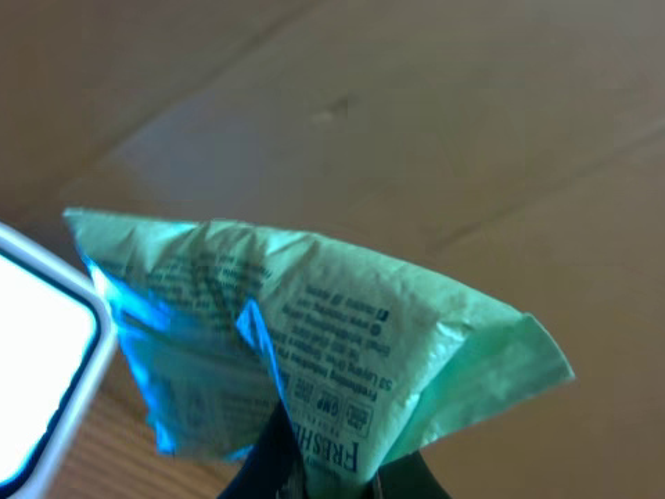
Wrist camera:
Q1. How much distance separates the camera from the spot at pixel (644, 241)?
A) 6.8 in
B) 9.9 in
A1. B

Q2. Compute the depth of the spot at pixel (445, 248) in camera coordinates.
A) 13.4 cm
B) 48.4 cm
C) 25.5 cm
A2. C

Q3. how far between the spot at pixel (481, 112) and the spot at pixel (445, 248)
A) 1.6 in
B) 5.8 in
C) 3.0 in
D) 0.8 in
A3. C

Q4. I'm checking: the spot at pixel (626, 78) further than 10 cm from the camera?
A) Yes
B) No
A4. A

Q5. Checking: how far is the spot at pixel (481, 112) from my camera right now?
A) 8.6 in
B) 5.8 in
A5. A

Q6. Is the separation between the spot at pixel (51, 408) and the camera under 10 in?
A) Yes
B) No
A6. A

